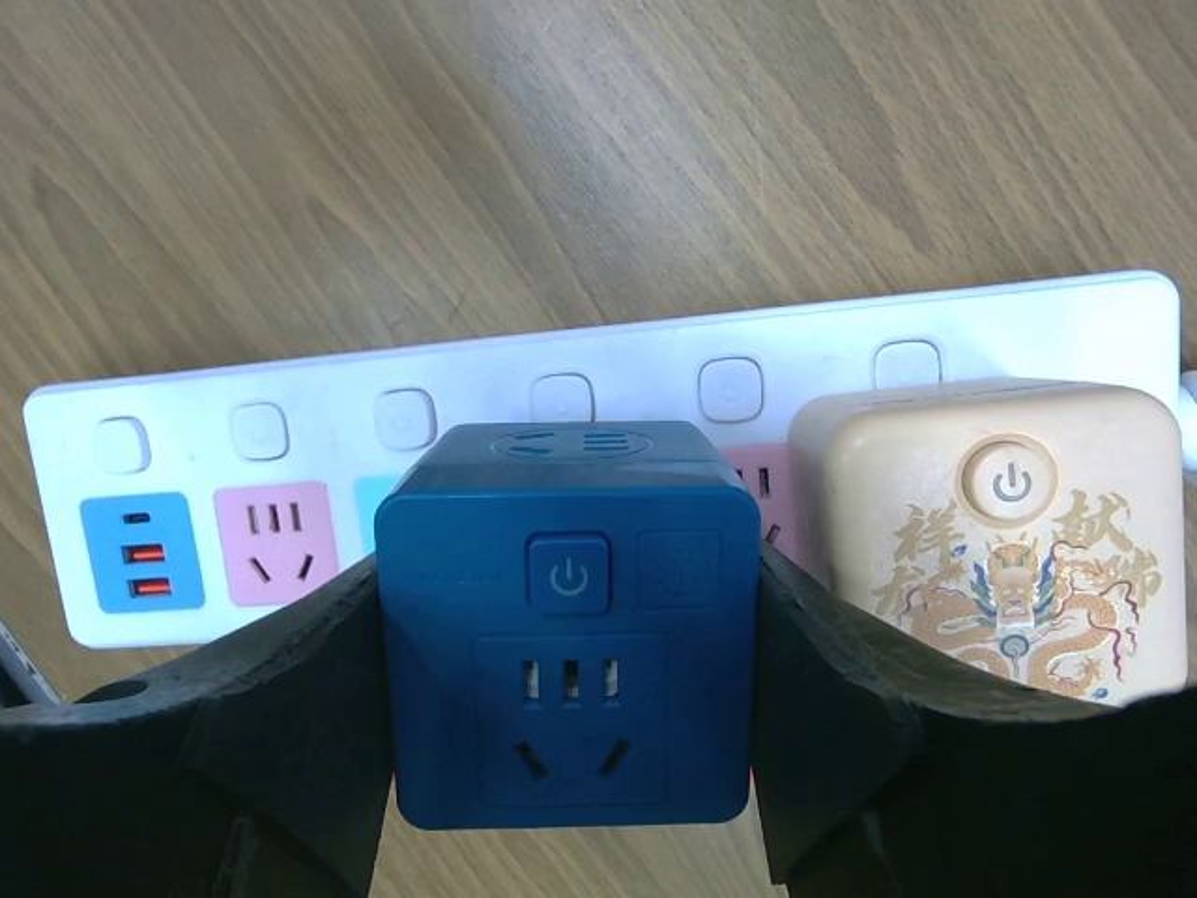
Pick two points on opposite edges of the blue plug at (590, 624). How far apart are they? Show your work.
Actual span: about 5.7 cm
Edge pixels: (386, 628), (754, 621)
Span in the image = sqrt((754 - 386)^2 + (628 - 621)^2) = 368 px
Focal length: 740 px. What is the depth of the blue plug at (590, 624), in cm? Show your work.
Distance = focal length * actual span / span in the image = 740 * 5.7 / 368 = 11.5 cm
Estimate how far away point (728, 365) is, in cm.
17.6
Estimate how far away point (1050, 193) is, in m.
0.187
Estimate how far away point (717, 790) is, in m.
0.117
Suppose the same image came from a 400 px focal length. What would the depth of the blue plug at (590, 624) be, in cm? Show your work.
Distance = focal length * actual span / span in the image = 400 * 5.7 / 368 = 6.2 cm
